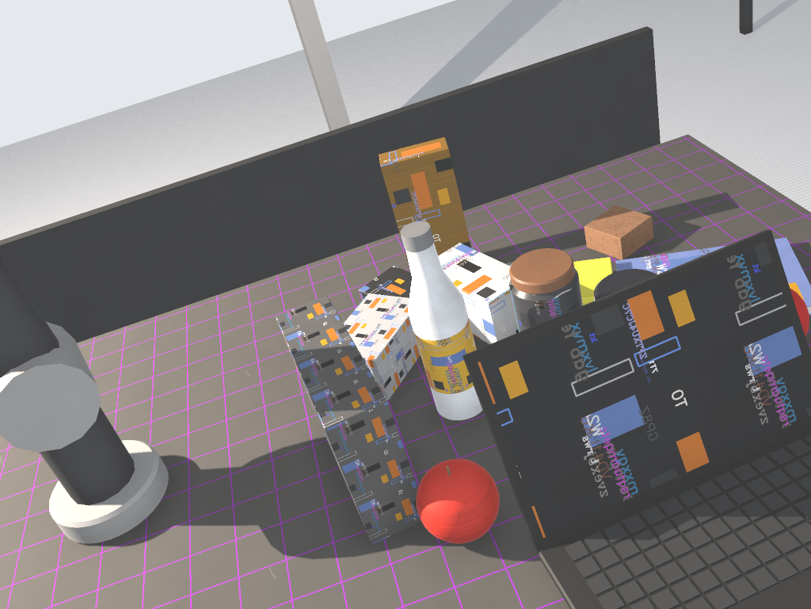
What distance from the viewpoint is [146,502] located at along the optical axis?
876mm

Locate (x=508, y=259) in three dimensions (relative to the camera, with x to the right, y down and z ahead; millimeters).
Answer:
(144, -63, 1126)

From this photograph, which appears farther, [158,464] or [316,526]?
[158,464]

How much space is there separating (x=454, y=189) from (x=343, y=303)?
230 mm

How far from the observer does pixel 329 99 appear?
123.62 inches

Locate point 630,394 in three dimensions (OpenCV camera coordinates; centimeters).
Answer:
(20.2, 8.0, 71.8)

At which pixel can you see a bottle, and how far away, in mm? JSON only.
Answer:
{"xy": [439, 326], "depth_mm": 815}

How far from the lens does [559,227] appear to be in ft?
3.809

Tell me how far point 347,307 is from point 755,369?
1.850 ft

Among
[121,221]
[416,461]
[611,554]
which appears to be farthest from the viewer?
[121,221]

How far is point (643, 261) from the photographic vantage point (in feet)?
3.357

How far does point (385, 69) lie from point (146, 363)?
140.17 inches

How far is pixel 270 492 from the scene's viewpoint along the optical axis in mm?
871

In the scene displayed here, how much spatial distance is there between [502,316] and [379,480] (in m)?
0.293

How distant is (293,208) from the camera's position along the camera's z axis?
133.0 cm

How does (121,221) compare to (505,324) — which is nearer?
(505,324)

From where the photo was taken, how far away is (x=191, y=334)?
117.0 centimetres

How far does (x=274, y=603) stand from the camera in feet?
2.464
